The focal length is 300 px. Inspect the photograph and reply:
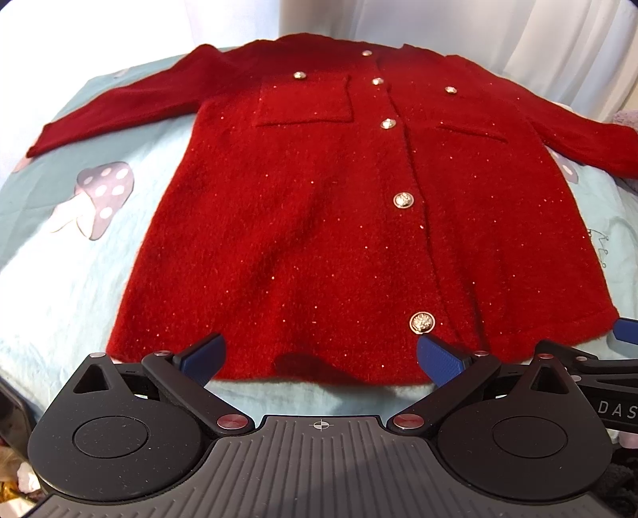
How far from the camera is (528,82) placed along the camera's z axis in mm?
482

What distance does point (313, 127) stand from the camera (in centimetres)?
31.1

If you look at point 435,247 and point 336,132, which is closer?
point 435,247

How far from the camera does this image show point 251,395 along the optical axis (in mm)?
187

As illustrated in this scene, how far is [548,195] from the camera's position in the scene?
27.4 centimetres

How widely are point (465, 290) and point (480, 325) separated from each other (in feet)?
0.10

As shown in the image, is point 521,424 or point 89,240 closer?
point 521,424

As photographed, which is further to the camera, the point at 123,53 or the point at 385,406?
the point at 123,53

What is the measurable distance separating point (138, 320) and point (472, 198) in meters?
0.32

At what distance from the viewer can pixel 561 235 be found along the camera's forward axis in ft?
0.82

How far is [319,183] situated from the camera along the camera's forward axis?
268 mm

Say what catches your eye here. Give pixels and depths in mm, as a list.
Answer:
- small red knit cardigan (319, 207): 255 mm
- pale blue sheet (80, 247): 242 mm

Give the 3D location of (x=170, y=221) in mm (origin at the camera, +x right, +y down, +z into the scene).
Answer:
(-139, -40, 250)

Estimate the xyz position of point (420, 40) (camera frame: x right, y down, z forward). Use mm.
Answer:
(213, -475, 469)

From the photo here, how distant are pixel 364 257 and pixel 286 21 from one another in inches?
20.52

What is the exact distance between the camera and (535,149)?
30.3 centimetres

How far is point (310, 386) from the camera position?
19.1 centimetres

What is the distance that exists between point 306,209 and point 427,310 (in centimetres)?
13.0
